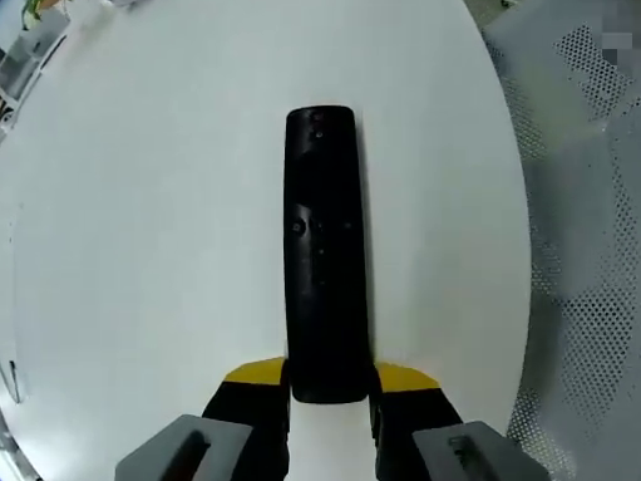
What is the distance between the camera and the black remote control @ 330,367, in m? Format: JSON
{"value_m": 0.103}
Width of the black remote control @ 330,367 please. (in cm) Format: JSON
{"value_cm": 3.5}
